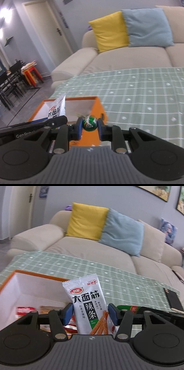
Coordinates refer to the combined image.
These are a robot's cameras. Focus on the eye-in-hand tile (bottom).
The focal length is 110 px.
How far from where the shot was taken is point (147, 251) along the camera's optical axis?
1.027m

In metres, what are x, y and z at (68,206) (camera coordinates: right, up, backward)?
(-0.295, 0.915, -1.096)

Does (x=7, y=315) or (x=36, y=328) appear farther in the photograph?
(x=7, y=315)

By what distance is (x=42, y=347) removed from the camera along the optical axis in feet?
0.151

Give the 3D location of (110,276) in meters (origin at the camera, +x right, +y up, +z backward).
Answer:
(0.102, 0.009, -0.590)

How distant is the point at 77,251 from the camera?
74.4 cm

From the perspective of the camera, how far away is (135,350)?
46 mm

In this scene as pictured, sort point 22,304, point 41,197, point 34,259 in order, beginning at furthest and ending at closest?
1. point 41,197
2. point 34,259
3. point 22,304

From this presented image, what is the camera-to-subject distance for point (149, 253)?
1034mm

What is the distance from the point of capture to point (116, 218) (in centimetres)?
91.1

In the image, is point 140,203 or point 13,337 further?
point 140,203

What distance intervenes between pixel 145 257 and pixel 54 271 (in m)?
0.973

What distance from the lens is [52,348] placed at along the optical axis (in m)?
0.049

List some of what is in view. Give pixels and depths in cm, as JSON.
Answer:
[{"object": "silver spicy-strip packet", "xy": [88, 308], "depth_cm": 14.3}]

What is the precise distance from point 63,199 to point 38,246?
93.4cm

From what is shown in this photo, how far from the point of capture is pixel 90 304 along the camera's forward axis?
0.476 ft

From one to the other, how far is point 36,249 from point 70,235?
48.3 centimetres

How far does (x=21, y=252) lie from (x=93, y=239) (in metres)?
0.700
